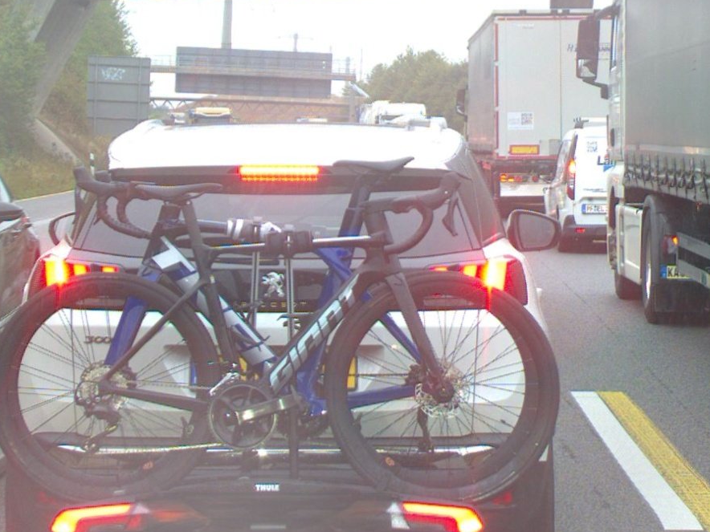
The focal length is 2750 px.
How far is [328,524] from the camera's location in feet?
25.6

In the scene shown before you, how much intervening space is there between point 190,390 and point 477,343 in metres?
0.93

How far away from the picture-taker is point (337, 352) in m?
7.91

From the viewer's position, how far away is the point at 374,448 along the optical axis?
26.0 feet

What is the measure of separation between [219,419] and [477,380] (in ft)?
3.27

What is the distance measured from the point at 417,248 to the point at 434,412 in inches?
19.6

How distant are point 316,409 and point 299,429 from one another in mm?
76

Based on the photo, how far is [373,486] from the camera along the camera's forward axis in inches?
309

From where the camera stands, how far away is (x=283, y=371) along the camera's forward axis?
26.7 feet

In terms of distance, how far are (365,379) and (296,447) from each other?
0.36 meters

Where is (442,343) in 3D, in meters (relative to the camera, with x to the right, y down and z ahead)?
(0.26, 0.23, 8.24)

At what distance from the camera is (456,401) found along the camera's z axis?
26.0ft

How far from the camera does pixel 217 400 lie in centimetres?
842

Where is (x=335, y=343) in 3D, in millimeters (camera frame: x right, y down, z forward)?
(-55, 218, 7846)

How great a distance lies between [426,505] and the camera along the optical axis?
311 inches

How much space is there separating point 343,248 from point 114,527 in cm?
103

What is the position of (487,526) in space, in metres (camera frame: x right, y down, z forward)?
(0.38, 0.74, 7.84)

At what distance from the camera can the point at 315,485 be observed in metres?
7.86
